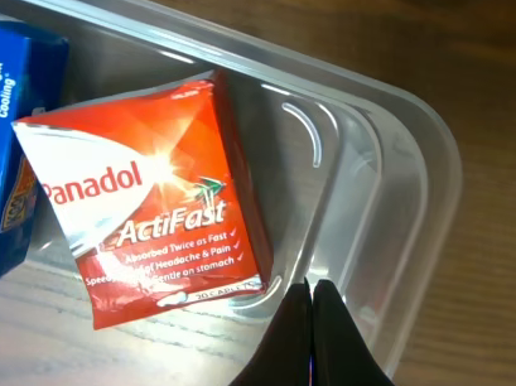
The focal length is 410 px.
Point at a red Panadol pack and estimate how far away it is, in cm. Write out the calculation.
Location: (135, 157)
Edges: (117, 97), (175, 306)
Size in the image = √((175 − 117)² + (306 − 97)²) = 217 px
Real size ≈ 8.1 cm
Depth = focal length × real size ÷ size in the image = 410 × 8.1 ÷ 217 = 15.3 cm
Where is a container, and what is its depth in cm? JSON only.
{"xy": [352, 146], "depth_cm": 18.1}
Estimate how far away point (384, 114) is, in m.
0.18
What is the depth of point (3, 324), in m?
0.20
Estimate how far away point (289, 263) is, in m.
0.19
